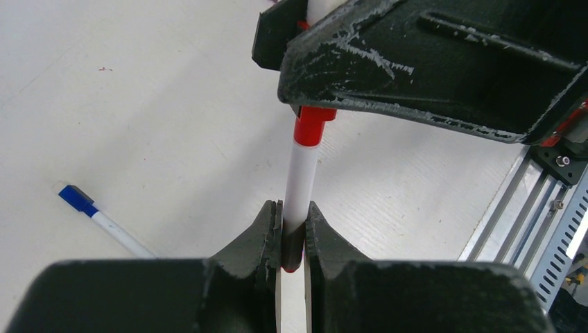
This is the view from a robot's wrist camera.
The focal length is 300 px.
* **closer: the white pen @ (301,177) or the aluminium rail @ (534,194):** the white pen
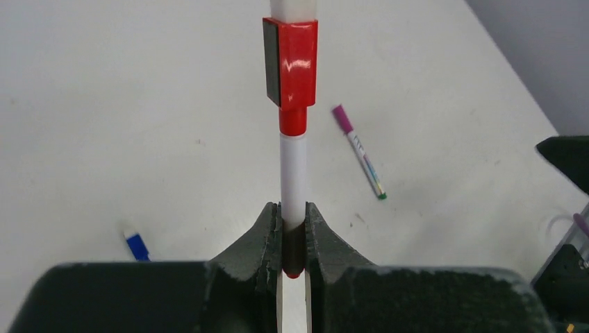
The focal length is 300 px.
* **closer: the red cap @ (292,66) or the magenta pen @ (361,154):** the red cap
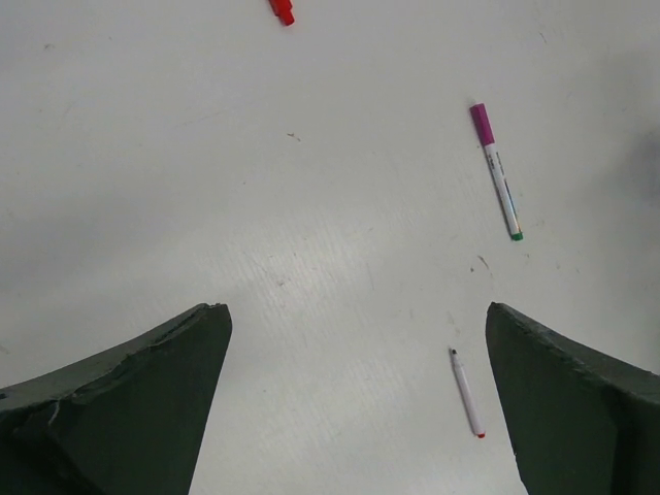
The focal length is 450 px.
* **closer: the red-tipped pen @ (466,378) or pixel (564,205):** the red-tipped pen @ (466,378)
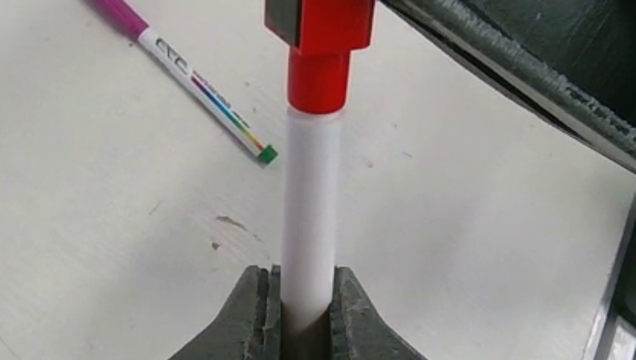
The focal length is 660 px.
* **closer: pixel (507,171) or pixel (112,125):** pixel (112,125)
